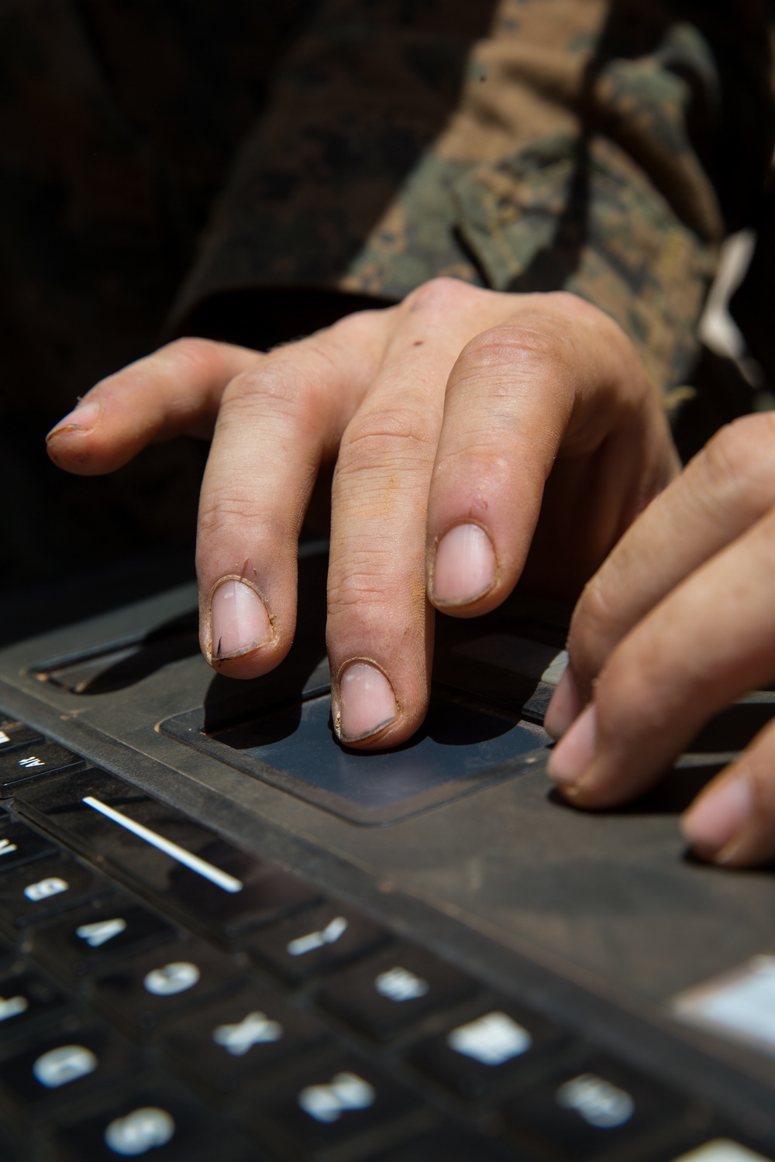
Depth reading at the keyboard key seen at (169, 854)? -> 24.3 cm
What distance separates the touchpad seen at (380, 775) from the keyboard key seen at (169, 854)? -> 4.3 cm
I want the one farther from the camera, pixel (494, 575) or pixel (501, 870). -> pixel (494, 575)
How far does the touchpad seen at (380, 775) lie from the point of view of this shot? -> 26.6 cm
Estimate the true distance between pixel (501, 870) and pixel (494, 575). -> 7.0 cm
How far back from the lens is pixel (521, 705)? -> 28.7 cm
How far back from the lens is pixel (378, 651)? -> 29.3 cm
